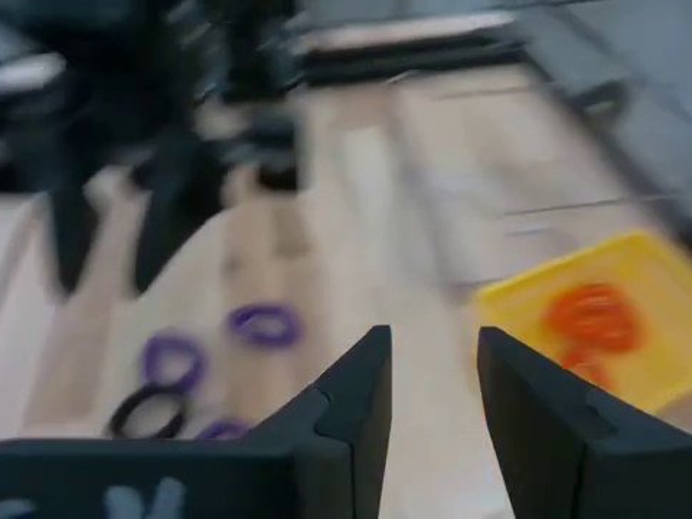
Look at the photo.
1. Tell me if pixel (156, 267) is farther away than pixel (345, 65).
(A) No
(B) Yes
A
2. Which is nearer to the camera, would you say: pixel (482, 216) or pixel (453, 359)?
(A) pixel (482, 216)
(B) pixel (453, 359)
B
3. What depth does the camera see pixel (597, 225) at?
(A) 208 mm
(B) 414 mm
B
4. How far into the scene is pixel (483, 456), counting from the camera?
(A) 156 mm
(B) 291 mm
B
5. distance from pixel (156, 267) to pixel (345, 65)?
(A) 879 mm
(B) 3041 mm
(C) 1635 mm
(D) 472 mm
D
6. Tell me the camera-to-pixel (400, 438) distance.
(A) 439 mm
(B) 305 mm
B
